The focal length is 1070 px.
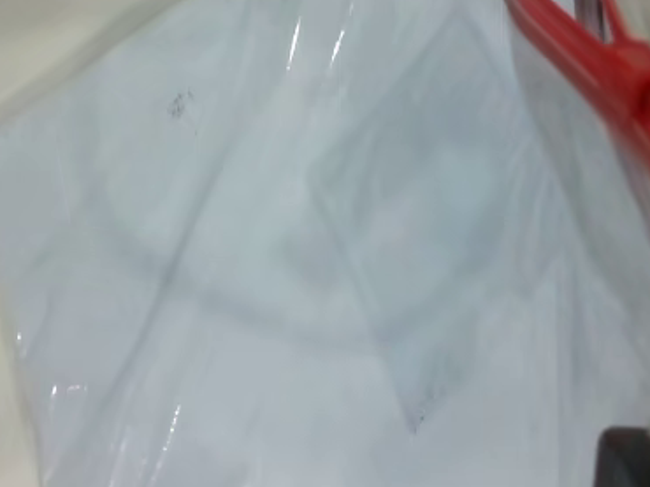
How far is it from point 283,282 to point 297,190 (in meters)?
0.029

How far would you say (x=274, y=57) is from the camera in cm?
33.6

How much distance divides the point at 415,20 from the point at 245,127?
0.061 m

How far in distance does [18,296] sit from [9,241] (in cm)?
2.2

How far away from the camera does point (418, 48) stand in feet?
1.029

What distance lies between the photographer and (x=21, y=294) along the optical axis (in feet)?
1.119

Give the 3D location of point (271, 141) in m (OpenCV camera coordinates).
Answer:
(-0.016, -0.031, 0.322)

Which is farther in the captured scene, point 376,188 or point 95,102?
point 95,102

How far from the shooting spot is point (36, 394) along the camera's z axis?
0.321m

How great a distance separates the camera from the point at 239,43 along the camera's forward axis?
1.129 ft

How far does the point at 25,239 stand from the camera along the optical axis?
0.350 metres

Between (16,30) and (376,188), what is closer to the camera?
(376,188)

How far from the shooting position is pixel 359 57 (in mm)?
323

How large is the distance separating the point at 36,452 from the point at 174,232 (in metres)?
0.076

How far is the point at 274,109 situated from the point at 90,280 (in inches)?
3.07

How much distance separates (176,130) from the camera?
339mm

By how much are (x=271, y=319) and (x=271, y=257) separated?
1.9 centimetres

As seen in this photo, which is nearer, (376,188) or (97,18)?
(376,188)

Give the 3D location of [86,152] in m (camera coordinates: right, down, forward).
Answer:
(-0.079, -0.031, 0.353)

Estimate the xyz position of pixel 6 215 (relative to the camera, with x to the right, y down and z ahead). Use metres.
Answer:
(-0.109, -0.010, 0.359)

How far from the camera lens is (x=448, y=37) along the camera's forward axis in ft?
1.014
